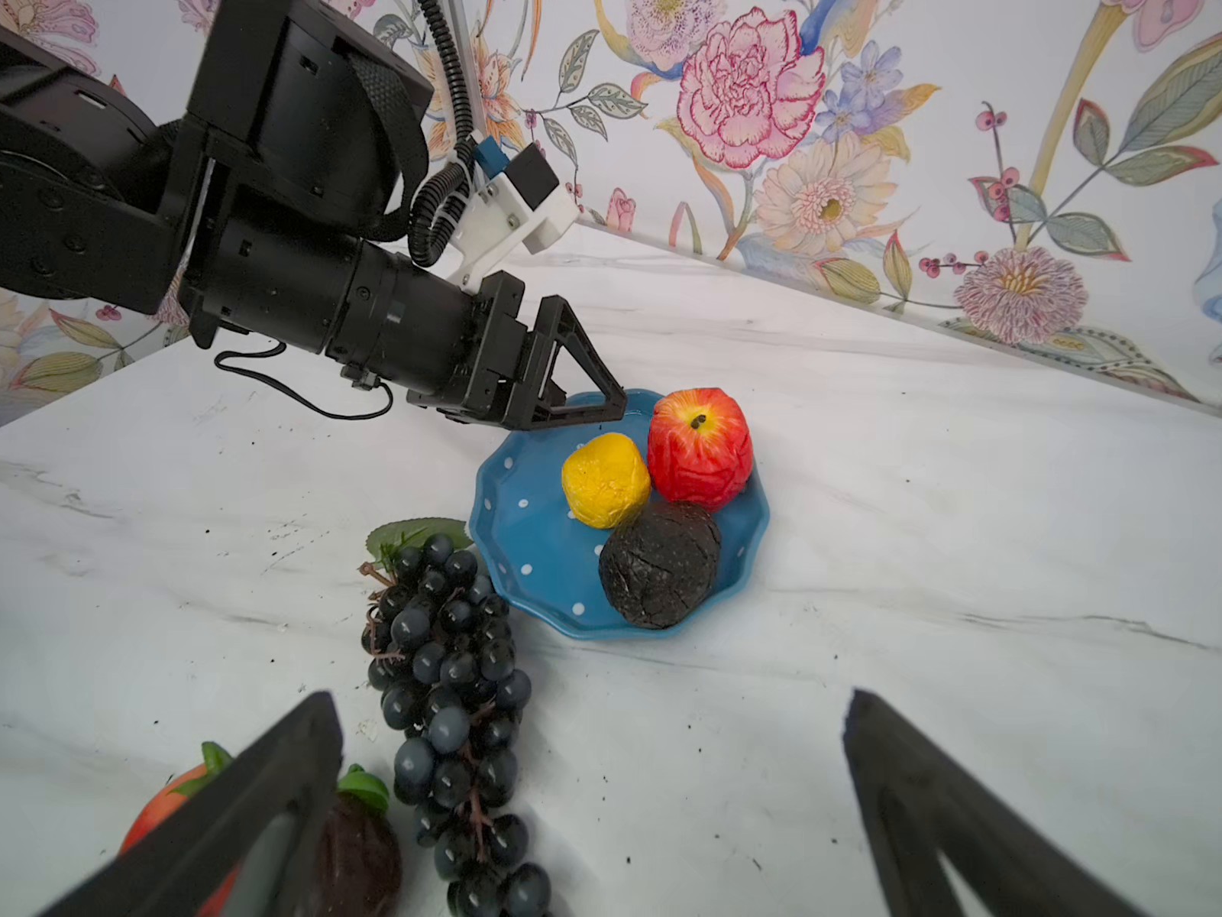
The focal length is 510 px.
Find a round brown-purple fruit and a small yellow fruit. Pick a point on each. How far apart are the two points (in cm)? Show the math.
Round brown-purple fruit: pixel (357, 858), depth ≈ 20.3 cm
Small yellow fruit: pixel (604, 480), depth ≈ 31.3 cm
Offset in the image plane ≈ 16.6 cm
Depth offset = 31.3 - 20.3 = 11.0 cm
Distance = √(offset in the image plane² + depth offset²) = √(16.6² + 11.0²) = 19.9 cm
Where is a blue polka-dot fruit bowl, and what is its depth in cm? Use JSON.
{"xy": [509, 509], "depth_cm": 36.1}
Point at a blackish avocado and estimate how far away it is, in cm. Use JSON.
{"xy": [659, 575], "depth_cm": 26.2}
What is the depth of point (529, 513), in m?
0.358
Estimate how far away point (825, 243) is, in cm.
53.9
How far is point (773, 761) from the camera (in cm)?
25.4
